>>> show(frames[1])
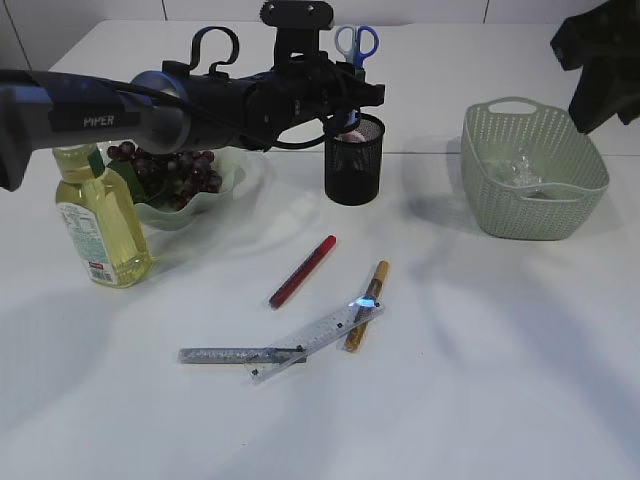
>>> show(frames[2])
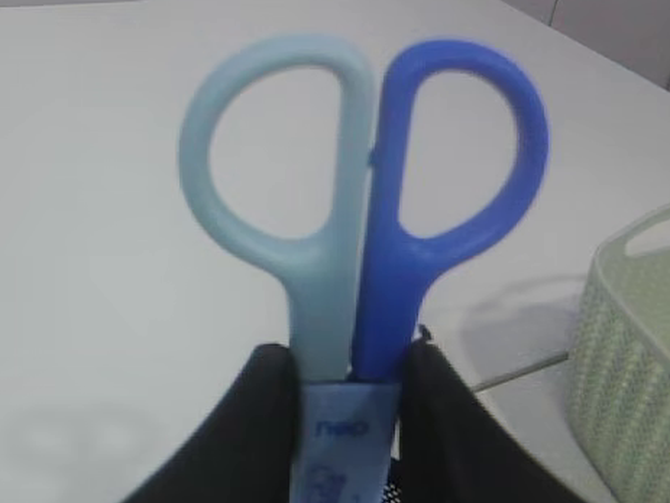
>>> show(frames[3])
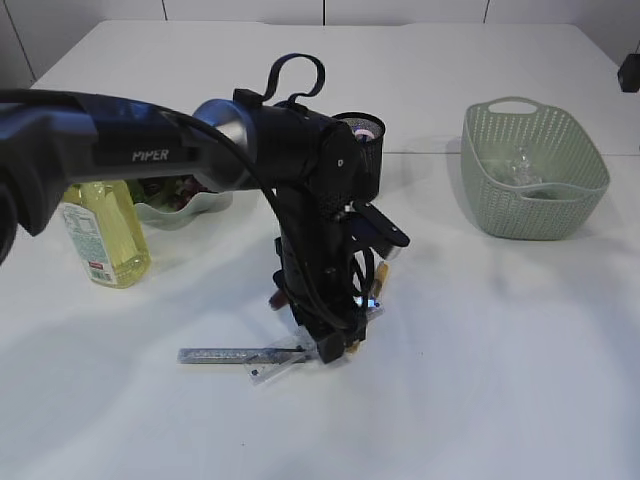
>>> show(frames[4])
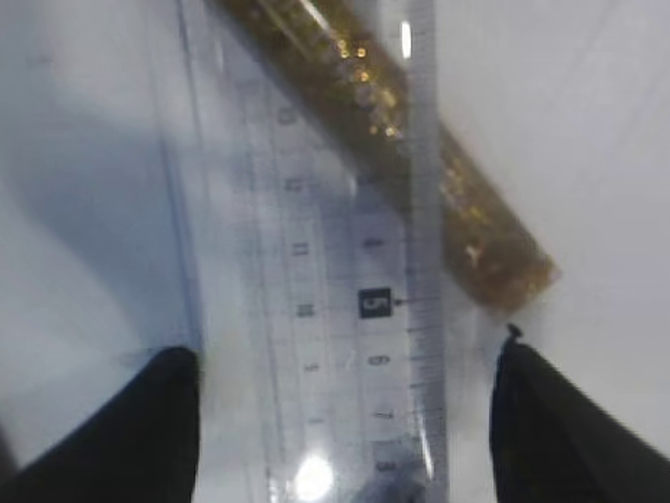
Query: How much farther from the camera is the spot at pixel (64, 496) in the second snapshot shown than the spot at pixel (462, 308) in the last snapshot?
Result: 171 millimetres
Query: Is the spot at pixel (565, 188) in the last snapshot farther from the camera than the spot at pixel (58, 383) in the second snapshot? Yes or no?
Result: No
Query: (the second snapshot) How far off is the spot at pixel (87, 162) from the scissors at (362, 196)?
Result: 416 millimetres
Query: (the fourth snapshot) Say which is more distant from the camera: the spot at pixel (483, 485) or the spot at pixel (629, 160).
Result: The spot at pixel (483, 485)
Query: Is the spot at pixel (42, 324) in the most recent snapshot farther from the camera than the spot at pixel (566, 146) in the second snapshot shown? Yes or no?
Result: No
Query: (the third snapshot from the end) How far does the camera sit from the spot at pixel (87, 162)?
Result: 479 millimetres
